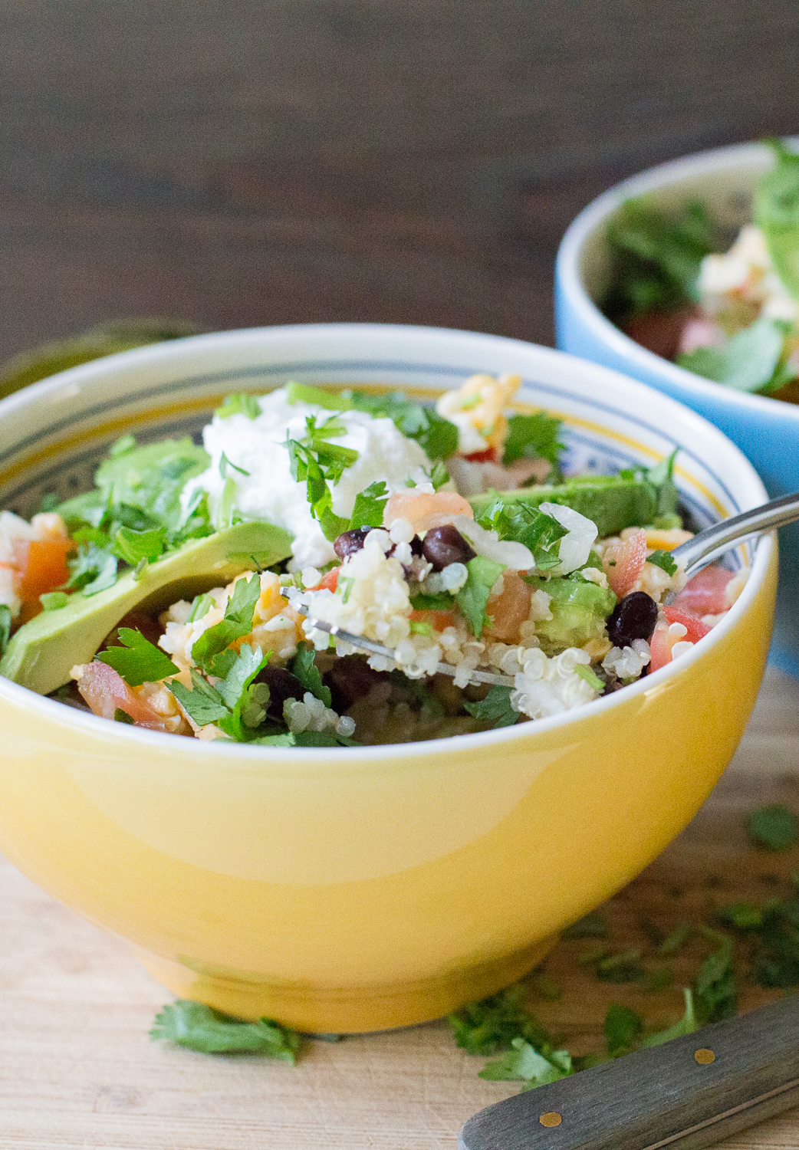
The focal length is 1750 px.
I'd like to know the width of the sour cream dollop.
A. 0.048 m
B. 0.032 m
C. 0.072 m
A.
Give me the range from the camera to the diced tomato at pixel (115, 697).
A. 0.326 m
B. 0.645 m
A.
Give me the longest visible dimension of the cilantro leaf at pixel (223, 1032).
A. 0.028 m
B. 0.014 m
A.
